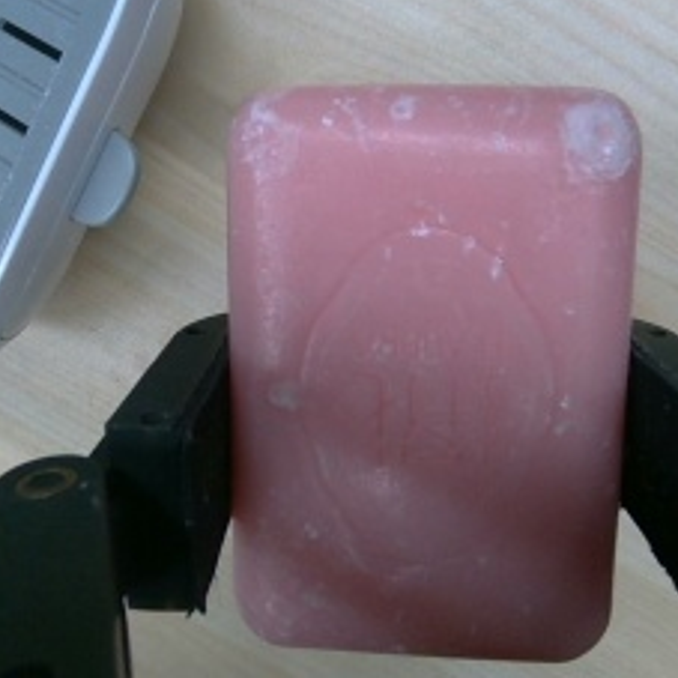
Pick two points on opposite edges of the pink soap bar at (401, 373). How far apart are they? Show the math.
True span: about 4.9 cm
Opposite edges: (234, 373), (625, 373)
Span in the image = 625 - 234 = 391 px
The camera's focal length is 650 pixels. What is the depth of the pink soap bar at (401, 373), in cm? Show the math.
Depth = focal length * true span / span in the image = 650 * 4.9 / 391 = 8.1 cm
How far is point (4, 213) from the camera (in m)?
0.121
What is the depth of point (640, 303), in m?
0.175
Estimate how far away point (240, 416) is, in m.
0.085
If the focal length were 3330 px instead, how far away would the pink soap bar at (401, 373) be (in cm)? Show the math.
Depth = focal length * true span / span in the image = 3330 * 4.9 / 391 = 41.7 cm
